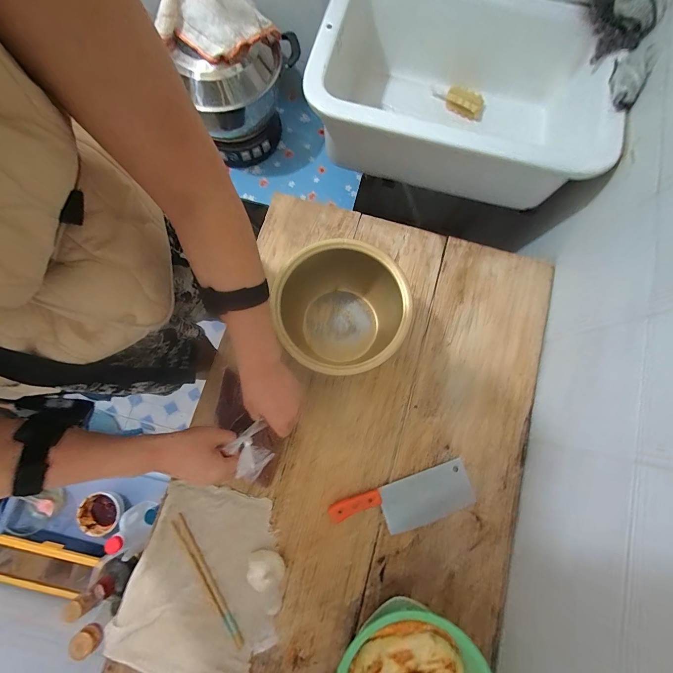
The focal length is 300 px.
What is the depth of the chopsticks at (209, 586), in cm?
54.0
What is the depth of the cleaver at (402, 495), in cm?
55.5
